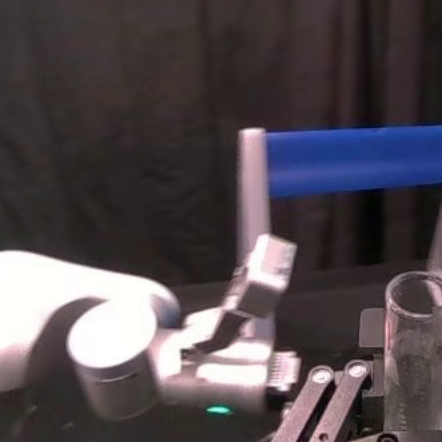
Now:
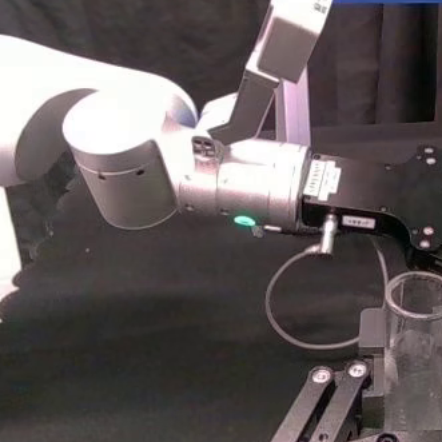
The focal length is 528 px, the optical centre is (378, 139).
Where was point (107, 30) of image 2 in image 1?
[74, 167]
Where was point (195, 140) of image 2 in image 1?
[183, 351]
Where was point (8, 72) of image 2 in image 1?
[21, 290]
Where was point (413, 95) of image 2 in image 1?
[364, 227]
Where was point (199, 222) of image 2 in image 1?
hidden
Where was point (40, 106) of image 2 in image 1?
[47, 319]
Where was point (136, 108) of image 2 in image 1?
[131, 321]
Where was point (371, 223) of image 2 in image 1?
hidden
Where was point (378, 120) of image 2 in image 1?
[333, 250]
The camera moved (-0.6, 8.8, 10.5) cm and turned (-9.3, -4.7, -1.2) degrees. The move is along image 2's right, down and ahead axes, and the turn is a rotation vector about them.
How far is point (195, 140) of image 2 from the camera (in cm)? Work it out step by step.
In image 1: (183, 351)
Lens distortion: small
Corrected for the turn = (183, 351) rotated by (9.3, 4.7, 1.2) degrees = (236, 249)
Disparity in y = 249 − 140 = 109 px
Pixels from centre = 249 − 139 = 110 px
Depth = (focal length × move down − pixels from centre × move ahead) / disparity = (528 × 8.8 − 110 × 10.5) / 109 = (4646.4 − 1155) / 109 = 3491.4 / 109 = 32.0 cm
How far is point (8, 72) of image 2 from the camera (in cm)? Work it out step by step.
In image 1: (21, 290)
Lens distortion: too large to triangulate
Estimated depth ≈ 34.1 cm
